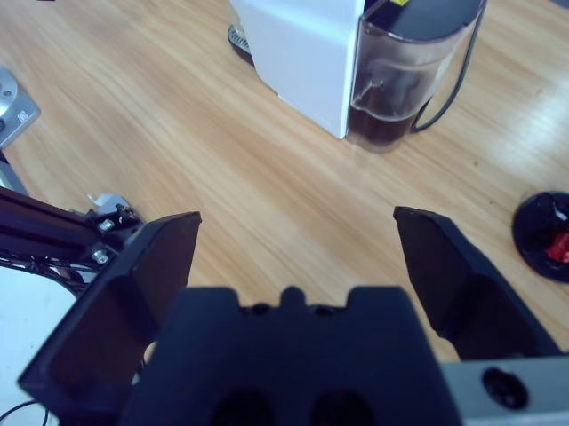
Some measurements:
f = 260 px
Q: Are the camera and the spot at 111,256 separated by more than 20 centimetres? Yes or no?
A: yes
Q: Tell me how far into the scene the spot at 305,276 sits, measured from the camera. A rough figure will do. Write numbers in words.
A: thirty-three centimetres
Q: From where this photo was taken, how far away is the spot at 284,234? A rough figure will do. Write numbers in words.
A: thirty-five centimetres
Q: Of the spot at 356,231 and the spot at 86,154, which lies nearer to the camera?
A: the spot at 356,231
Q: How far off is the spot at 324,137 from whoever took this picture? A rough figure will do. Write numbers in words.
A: thirty-eight centimetres
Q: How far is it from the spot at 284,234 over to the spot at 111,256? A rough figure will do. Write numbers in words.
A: twenty-two centimetres
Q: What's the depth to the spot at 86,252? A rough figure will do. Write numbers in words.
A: thirty-one centimetres
